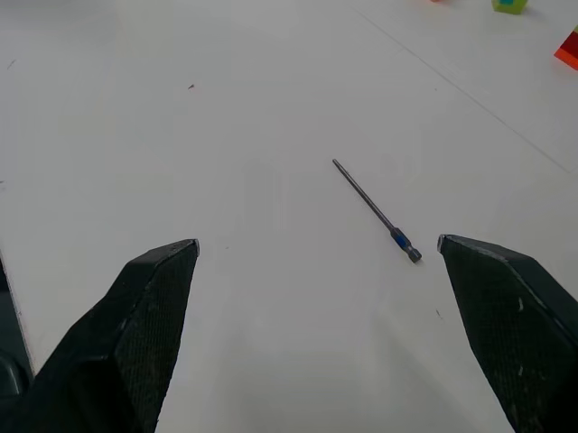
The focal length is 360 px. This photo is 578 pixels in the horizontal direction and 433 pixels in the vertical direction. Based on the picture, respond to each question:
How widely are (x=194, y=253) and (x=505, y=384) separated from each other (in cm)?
8.0

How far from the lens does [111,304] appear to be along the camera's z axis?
0.07 meters

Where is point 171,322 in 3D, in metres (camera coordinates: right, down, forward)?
(-0.026, 0.024, 0.080)

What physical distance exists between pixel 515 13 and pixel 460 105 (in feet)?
0.72

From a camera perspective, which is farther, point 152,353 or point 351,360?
point 351,360

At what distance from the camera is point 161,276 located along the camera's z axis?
0.248 ft

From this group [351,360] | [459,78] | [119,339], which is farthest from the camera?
[459,78]

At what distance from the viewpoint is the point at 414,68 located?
35.0 cm

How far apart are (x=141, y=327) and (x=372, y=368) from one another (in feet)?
0.44

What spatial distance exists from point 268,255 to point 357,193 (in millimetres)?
80

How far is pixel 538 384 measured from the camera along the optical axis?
0.206ft

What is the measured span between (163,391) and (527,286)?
2.99 inches

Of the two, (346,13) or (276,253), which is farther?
(346,13)

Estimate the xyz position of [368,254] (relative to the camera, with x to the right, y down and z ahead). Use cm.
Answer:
(5.0, 2.4, 21.8)

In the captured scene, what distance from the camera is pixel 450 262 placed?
97 millimetres

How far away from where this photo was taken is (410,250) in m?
0.22

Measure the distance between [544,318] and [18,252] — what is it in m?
0.24

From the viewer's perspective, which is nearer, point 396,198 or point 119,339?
point 119,339

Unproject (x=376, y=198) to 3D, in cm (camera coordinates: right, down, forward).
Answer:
(6.2, -1.2, 24.4)

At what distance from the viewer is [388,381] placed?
0.540ft

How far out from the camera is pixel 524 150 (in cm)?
29.8

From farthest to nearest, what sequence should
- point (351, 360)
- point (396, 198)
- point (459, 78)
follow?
point (459, 78)
point (396, 198)
point (351, 360)

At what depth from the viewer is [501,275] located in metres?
0.07
